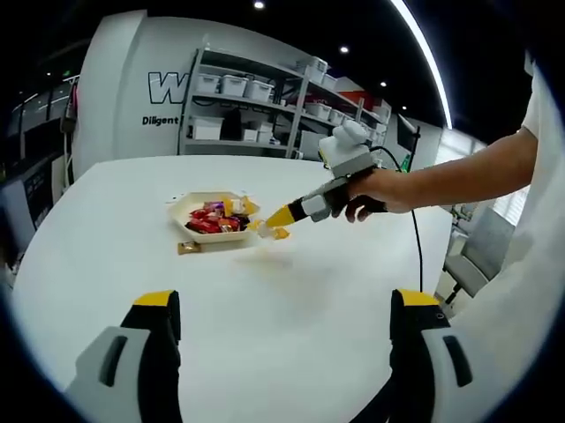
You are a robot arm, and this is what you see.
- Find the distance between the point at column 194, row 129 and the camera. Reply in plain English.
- Roughly 1.875 m.
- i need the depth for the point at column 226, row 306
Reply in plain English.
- It's 0.230 m away.
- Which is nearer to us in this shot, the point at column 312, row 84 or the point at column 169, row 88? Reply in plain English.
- Pretty sure it's the point at column 169, row 88.
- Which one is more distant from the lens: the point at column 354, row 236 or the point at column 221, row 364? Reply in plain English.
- The point at column 354, row 236, by depth.
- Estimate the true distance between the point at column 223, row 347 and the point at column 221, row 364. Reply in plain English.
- It comes to 0.024 m.
